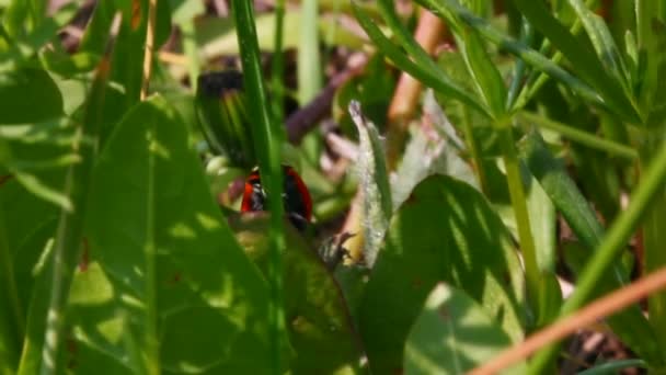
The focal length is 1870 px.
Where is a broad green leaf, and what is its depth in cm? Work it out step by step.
Position in the image: (587, 237)
Edge pixels: (530, 134), (653, 358)
Span in the image = √((653 - 530)² + (358 - 134)²) = 256 px
True span ≈ 2.0 cm
Distance = focal length · true span / span in the image = 1870 · 2.0 / 256 = 14.6 cm
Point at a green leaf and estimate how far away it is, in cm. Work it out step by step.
Position in the image: (371, 184)
Edge pixels: (356, 101), (374, 263)
Span in the image = √((374 - 356)² + (263 - 101)²) = 163 px
True span ≈ 1.4 cm
Distance = focal length · true span / span in the image = 1870 · 1.4 / 163 = 16.1 cm
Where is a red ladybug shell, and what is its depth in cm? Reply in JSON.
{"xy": [289, 195], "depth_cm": 16.1}
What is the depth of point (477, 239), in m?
0.15
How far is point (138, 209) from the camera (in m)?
0.13
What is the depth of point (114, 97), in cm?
14.9
